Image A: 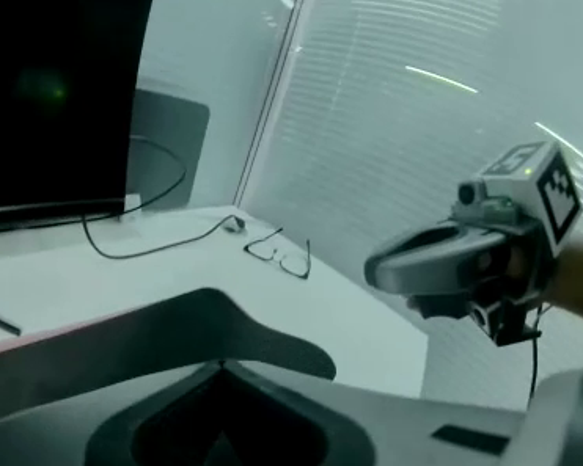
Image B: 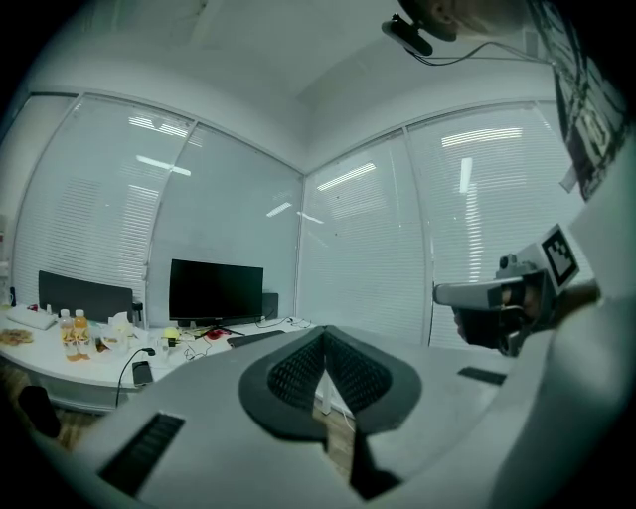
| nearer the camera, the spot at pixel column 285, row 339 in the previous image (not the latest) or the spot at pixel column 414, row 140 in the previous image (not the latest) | spot at pixel column 285, row 339 in the previous image (not the latest) |
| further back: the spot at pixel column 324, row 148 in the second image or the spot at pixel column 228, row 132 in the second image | spot at pixel column 324, row 148 in the second image |
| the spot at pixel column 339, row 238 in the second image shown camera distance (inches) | 49.9 |
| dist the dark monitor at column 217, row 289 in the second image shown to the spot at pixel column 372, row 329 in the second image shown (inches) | 42.7 |
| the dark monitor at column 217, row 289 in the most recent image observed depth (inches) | 33.8 |
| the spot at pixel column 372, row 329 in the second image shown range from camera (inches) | 37.5 |
